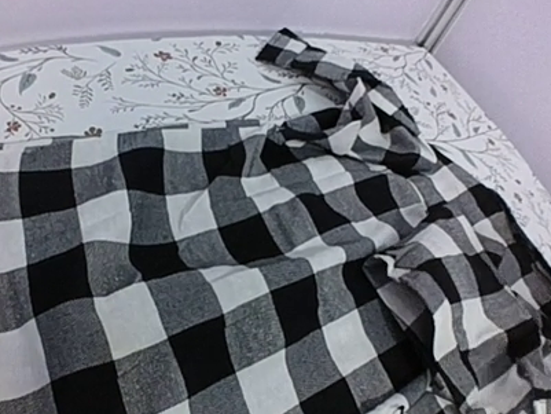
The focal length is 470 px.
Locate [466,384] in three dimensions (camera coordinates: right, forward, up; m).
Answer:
(0.150, 0.323, -0.132)

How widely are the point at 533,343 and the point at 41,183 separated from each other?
0.420m

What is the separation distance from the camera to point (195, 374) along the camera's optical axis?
10.34 inches

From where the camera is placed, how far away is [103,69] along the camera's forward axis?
0.427 m

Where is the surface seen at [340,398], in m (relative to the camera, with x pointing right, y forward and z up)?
(0.047, 0.304, -0.131)

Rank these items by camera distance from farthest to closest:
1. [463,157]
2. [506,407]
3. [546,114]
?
[546,114]
[463,157]
[506,407]

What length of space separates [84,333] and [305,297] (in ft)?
0.505

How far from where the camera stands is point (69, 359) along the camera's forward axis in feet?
0.753

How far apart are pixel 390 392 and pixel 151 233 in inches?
8.33

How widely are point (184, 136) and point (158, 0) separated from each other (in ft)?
0.695

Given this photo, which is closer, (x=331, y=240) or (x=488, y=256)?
(x=331, y=240)

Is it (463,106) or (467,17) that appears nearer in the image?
(463,106)

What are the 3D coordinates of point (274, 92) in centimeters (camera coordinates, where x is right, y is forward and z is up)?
(0.0, 50.1, 12.4)

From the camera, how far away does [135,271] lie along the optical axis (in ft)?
0.954

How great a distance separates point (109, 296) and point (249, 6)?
432 millimetres

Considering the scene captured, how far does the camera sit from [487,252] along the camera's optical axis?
445mm

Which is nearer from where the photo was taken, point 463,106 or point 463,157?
point 463,157

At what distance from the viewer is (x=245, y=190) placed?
386 millimetres

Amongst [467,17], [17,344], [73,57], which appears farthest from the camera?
[467,17]

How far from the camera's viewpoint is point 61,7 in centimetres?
42.1

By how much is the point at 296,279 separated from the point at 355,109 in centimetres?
20.2

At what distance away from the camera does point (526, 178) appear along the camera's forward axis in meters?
0.631

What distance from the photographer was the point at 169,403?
247 millimetres
